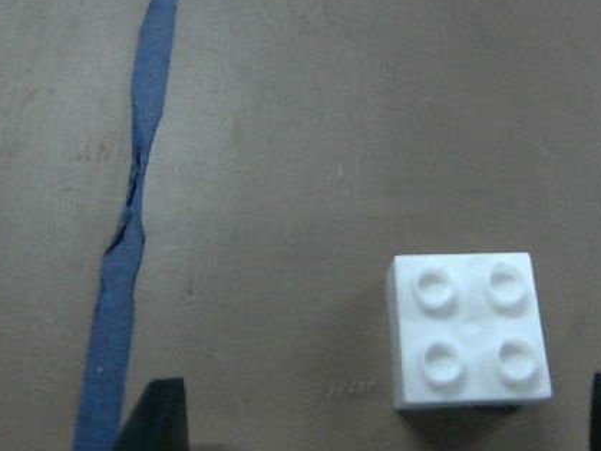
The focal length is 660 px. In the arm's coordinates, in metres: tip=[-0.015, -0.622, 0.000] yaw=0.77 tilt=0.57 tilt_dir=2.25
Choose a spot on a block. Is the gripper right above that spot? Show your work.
Block: at (466, 329)
Going straight down, the gripper lands at: (386, 397)
Offset right in the image ≈ 0.016 m
Offset up in the image ≈ 0.011 m
Image right, in the arm's axes = (cos(yaw), sin(yaw)) = (cos(0.77), sin(0.77)) = (0.718, 0.696)
Image up, in the arm's axes = (-sin(yaw), cos(yaw)) = (-0.696, 0.718)
Move = offset right × image right + offset up × image up = 0.016 × (0.718, 0.696) + 0.011 × (-0.696, 0.718) = (0.004, 0.019) m
New position = tip + move = (-0.015, -0.622) + (0.004, 0.019) = (-0.011, -0.603) m
Length of the move = √(0.004² + 0.019²) = 0.019 m
Lined up (within 0.02 m)? 0.019 < 0.02, so yes
